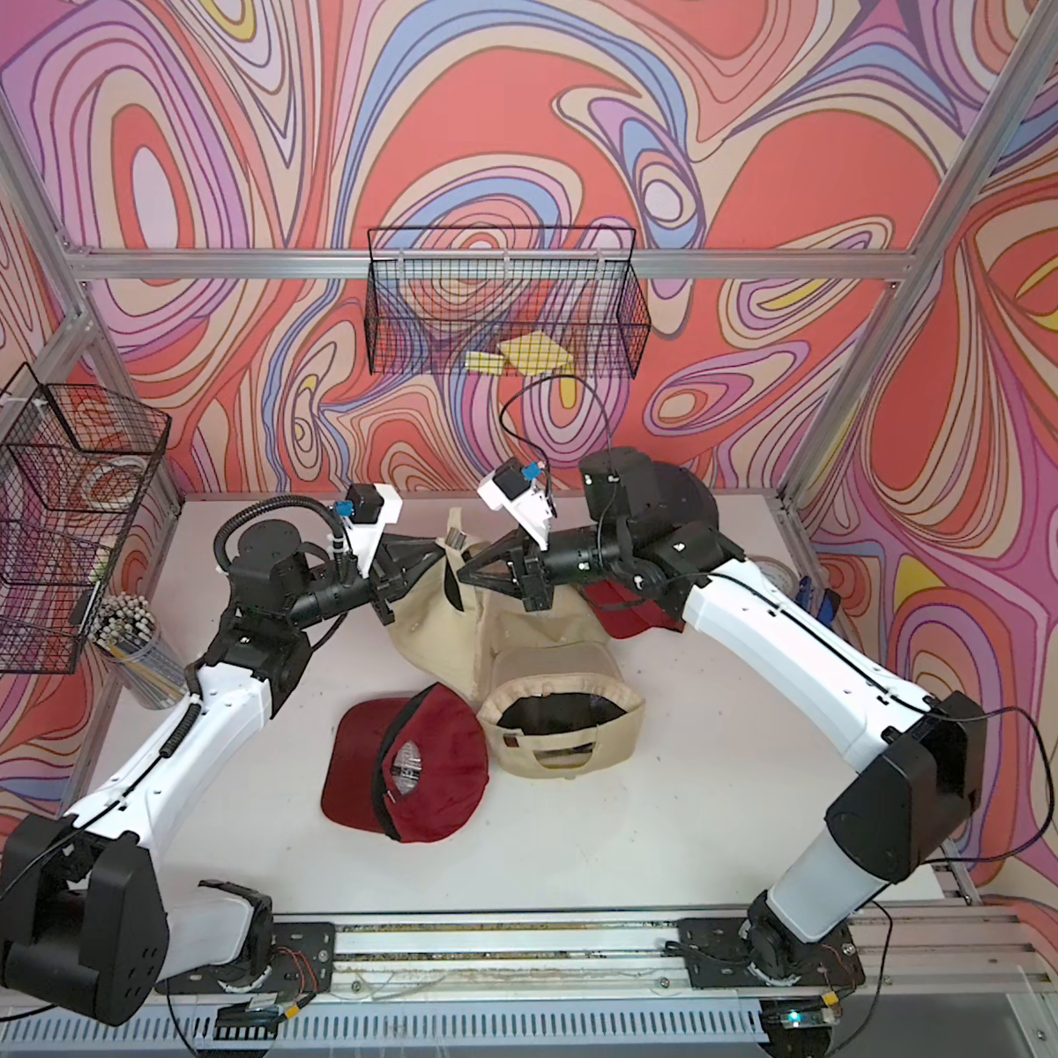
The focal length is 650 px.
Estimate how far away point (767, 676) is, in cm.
52.4
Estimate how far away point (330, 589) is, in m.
0.651
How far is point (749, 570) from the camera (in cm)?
55.5
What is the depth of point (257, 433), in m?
1.161
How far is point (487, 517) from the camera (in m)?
0.651
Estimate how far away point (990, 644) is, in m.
0.806
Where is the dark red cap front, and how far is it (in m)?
(415, 768), 0.890 m
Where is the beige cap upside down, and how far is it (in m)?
(548, 711), 0.892 m
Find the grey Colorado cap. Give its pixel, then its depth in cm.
(653, 494), 60.3 cm
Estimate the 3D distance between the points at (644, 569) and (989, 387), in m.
0.590
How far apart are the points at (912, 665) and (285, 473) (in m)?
1.080
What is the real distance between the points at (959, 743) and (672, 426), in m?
0.799
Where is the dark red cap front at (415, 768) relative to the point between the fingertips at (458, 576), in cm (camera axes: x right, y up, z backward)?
-5.8, -27.0, -17.8
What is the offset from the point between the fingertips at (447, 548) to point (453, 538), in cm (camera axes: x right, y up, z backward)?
0.7, 1.1, 1.4
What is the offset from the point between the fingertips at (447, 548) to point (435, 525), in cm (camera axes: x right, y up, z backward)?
-1.2, 2.4, 1.9
